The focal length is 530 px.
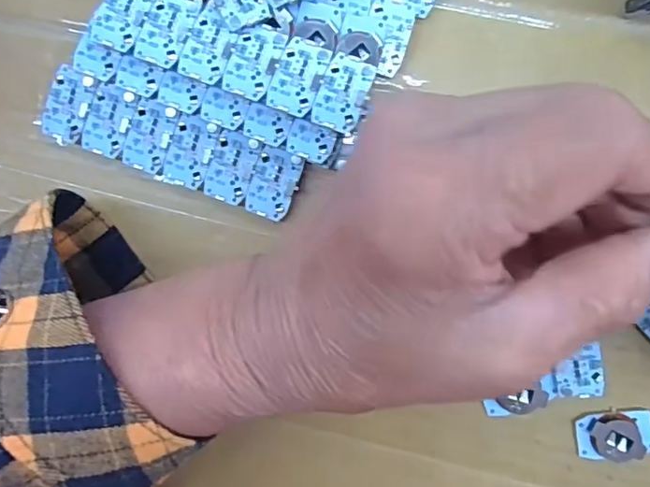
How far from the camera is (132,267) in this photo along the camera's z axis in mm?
224

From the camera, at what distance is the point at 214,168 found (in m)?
0.215

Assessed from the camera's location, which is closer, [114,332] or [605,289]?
[605,289]

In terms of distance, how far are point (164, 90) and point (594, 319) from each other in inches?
6.60

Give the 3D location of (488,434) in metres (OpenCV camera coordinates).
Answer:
(0.066, 0.076, 0.225)

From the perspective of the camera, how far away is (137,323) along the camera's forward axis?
6.77 inches

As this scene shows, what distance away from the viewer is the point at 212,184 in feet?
0.709

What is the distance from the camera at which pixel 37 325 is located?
163 mm

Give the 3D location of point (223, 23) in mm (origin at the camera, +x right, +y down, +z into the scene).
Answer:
(-39, -85, 198)

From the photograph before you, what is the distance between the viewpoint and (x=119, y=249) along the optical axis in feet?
0.740

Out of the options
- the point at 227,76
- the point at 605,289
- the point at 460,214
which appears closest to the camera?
the point at 460,214

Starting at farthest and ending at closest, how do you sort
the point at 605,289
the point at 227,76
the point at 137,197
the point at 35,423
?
the point at 137,197, the point at 227,76, the point at 35,423, the point at 605,289

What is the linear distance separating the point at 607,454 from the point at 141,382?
0.572ft

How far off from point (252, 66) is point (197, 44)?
23 millimetres

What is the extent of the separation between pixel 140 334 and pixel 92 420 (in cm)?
2.6

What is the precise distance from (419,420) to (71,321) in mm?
137

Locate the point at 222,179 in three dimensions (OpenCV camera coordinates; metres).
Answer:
(-0.042, -0.027, 0.215)

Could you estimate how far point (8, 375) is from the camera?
161 mm

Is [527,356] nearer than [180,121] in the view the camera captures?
Yes

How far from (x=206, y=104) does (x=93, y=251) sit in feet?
0.258

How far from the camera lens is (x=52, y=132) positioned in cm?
21.9

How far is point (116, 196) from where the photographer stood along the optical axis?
222mm
